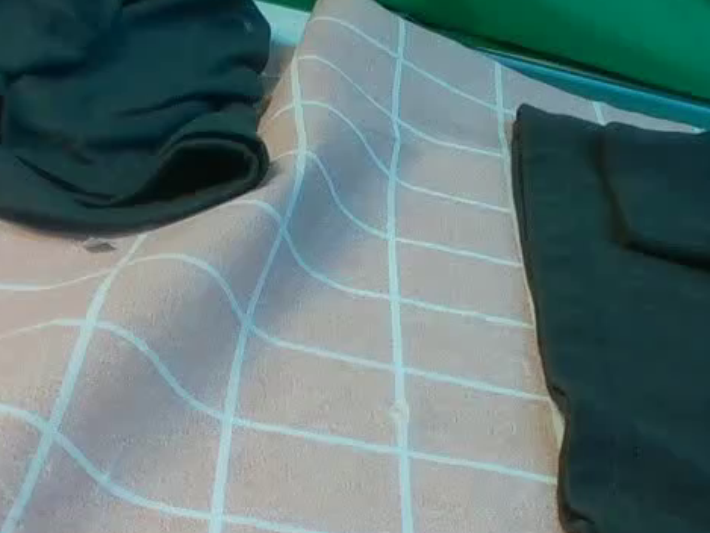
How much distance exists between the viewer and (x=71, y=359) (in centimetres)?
37.3

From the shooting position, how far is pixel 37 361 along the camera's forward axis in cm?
37.0

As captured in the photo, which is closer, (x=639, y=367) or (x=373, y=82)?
(x=639, y=367)

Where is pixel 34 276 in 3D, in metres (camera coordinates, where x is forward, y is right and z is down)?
(0.422, -0.097, 0.003)

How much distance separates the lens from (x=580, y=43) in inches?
26.59

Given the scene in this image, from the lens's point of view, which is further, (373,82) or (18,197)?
(373,82)

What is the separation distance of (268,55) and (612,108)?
182 millimetres

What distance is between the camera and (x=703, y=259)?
518mm

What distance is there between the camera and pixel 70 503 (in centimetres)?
33.1

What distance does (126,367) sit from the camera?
1.237ft

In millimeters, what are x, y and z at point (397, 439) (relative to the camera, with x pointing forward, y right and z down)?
(395, 12, 50)

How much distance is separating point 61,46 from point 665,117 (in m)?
0.312

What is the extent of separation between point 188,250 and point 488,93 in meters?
0.247

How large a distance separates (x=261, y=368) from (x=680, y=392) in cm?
13.8

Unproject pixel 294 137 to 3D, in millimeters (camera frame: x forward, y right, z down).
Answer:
(506, -22, -47)

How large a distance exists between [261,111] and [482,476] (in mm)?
213

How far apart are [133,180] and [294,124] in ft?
0.249

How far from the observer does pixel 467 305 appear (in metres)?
0.473

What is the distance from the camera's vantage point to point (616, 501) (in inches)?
15.02

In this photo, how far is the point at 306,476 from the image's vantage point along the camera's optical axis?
37.2 centimetres
